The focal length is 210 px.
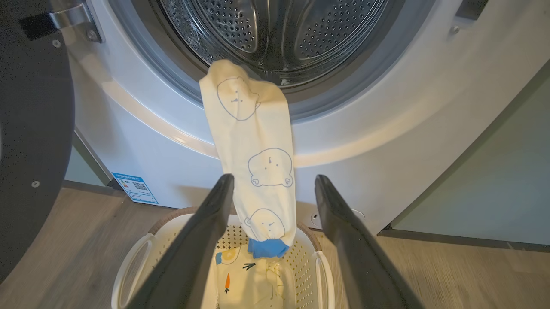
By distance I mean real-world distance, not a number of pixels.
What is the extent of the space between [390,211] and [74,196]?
2.520ft

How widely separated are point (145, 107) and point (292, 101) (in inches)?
8.49

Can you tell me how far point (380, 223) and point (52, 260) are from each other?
0.731 meters

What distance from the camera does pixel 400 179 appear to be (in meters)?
0.345

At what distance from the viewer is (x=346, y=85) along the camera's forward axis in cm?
25.7

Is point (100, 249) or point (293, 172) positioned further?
point (100, 249)

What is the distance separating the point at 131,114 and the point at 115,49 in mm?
88

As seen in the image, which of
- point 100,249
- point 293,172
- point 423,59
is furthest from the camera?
point 100,249

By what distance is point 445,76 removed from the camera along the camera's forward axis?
0.230 m

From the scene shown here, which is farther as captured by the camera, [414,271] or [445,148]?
[414,271]

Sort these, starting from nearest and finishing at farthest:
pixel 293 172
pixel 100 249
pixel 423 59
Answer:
pixel 423 59, pixel 293 172, pixel 100 249

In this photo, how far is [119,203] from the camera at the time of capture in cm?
53.7

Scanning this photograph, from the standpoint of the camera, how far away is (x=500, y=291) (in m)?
0.462

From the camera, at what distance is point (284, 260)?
0.457m

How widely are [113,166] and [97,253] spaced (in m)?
0.228

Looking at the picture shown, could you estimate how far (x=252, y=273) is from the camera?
38.4cm

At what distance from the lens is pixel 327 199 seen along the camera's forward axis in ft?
0.292

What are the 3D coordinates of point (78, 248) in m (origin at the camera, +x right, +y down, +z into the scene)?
(-0.450, 0.228, 0.457)

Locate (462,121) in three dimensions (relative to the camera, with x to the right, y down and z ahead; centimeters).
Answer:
(23.1, -3.4, 25.4)

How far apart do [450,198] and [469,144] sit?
0.465ft

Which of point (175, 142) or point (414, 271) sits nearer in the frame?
point (175, 142)

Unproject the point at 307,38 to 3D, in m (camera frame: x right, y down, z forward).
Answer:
(0.080, -0.280, 0.534)

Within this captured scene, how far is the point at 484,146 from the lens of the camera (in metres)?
0.281
